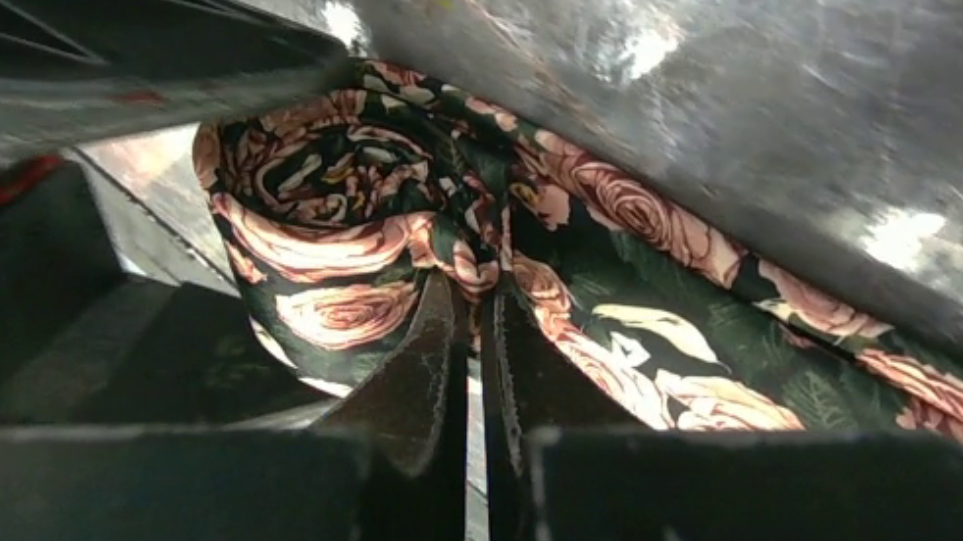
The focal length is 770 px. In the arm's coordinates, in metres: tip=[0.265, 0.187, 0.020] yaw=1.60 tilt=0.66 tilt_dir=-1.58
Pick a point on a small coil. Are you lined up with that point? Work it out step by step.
Small coil: at (330, 200)
Going straight down, the gripper lands at: (533, 230)
Offset right in the picture ~ -0.025 m
Offset up in the picture ~ 0.019 m
Picture right, in the arm's axes = (cos(yaw), sin(yaw)) = (cos(1.60), sin(1.60)) = (-0.029, 1.000)
Picture up, in the arm's axes = (-sin(yaw), cos(yaw)) = (-1.000, -0.029)
Move = offset right * picture right + offset up * picture up = -0.025 * (-0.029, 1.000) + 0.019 * (-1.000, -0.029) = (-0.018, -0.026) m
Goal = tip + move = (0.265, 0.187) + (-0.018, -0.026) = (0.247, 0.161) m
Length of the move = sqrt((-0.018)**2 + (-0.026)**2) = 0.032 m
Lined up (within 0.02 m)? 0.032 >= 0.02, so no
